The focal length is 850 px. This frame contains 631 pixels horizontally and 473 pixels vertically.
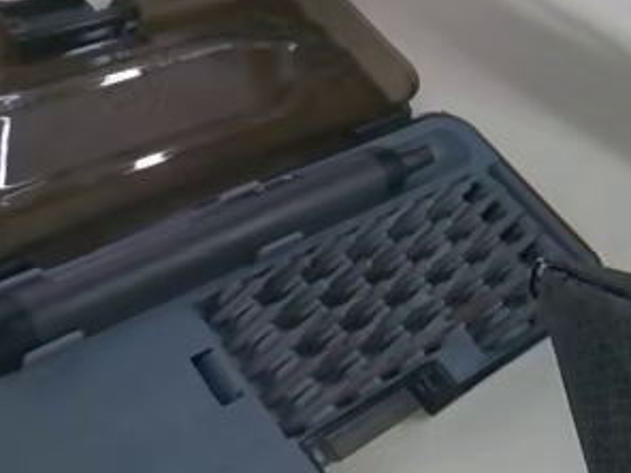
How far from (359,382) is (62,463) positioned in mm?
79

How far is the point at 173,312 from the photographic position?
0.209 m

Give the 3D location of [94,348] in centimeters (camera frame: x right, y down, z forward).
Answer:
(-5.2, 2.7, 19.5)

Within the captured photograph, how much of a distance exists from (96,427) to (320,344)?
2.48 inches

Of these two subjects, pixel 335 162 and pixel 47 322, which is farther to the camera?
pixel 335 162

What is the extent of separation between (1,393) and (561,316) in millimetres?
127

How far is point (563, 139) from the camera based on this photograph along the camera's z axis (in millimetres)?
333

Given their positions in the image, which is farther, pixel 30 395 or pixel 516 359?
pixel 516 359

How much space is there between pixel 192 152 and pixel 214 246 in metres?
0.048

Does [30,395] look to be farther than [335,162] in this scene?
No

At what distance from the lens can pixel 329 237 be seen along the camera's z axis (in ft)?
0.790

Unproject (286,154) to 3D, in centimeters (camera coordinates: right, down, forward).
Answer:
(-1.0, -2.5, 26.5)

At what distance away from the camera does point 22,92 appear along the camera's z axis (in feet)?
0.801

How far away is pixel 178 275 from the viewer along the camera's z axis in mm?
209

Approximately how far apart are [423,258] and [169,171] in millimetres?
77

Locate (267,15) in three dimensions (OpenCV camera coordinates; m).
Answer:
(-0.018, -0.079, 0.303)

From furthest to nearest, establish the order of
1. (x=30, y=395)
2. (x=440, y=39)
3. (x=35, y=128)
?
(x=440, y=39), (x=35, y=128), (x=30, y=395)

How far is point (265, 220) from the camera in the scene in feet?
0.749

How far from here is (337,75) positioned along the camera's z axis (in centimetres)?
29.6

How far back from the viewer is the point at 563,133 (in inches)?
13.21

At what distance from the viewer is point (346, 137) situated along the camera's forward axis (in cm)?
27.7

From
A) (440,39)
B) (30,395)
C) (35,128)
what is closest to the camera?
(30,395)

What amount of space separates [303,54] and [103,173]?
94 mm
